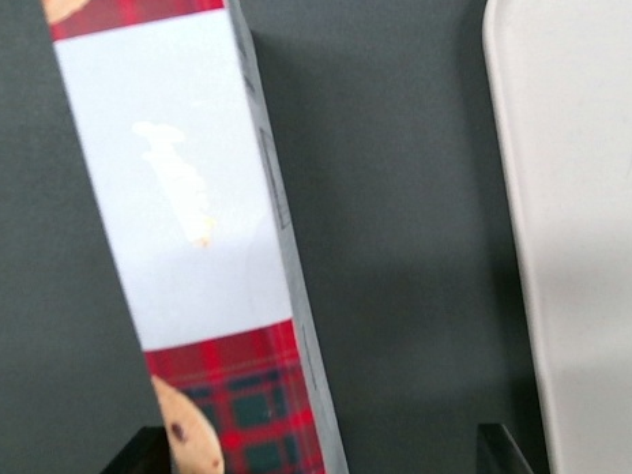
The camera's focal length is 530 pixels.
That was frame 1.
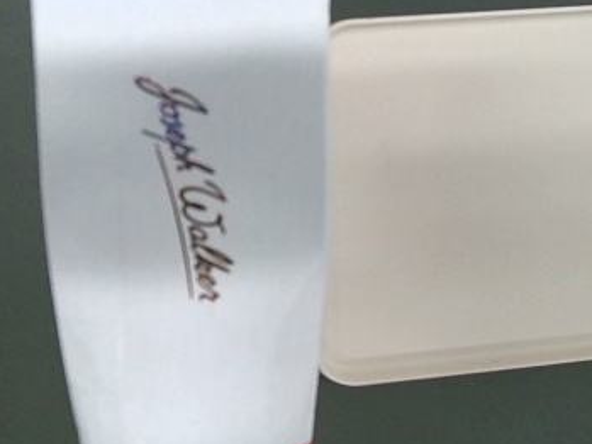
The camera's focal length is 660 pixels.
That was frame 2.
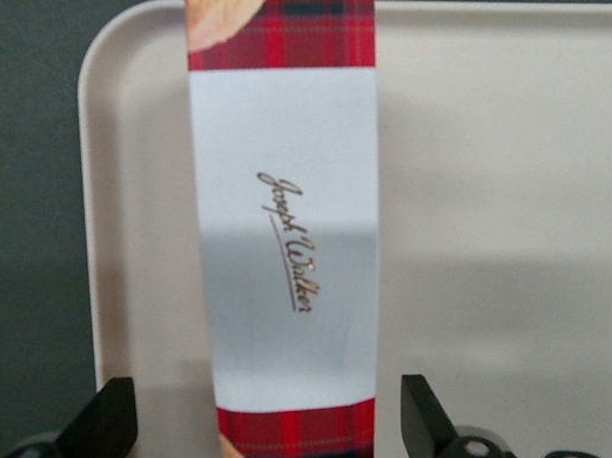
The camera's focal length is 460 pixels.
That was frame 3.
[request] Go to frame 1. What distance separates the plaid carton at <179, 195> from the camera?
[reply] 123 mm.
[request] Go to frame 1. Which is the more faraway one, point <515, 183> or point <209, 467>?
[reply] Point <515, 183>.
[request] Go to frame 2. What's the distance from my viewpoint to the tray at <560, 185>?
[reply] 478 mm.
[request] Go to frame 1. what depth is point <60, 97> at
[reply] 206 mm.
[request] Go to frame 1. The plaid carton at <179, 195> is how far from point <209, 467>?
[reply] 65 mm.
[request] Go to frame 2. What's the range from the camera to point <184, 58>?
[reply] 92 mm.
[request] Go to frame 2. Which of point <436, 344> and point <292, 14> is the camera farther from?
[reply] Point <436, 344>.
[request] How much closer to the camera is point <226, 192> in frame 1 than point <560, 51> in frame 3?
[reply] 55 mm.
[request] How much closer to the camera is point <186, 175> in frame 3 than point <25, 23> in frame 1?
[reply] 29 mm.
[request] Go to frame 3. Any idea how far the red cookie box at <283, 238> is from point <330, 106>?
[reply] 29 mm.
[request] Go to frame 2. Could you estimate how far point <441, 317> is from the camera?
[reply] 497 mm.
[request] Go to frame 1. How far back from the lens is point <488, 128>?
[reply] 203 mm.
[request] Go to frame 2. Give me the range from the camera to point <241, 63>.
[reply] 93 mm.
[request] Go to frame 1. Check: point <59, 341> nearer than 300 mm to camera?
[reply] Yep.
